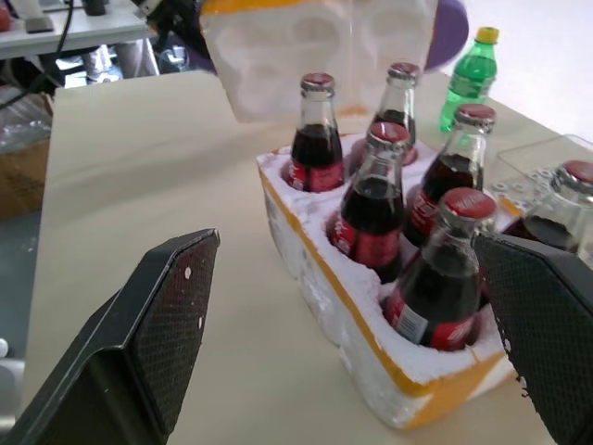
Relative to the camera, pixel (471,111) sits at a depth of 10 inches.
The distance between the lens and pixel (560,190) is 8 inches.
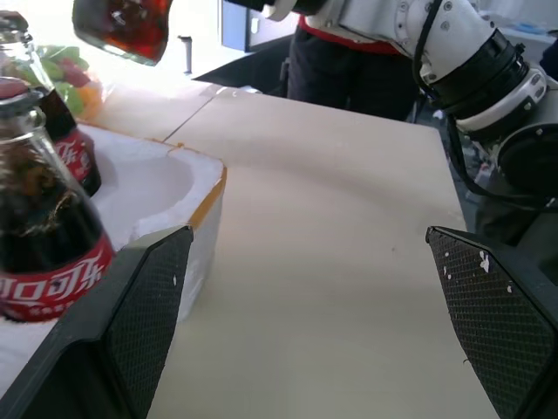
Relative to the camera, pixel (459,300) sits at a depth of 3 inches.
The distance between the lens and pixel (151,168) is 10 inches.
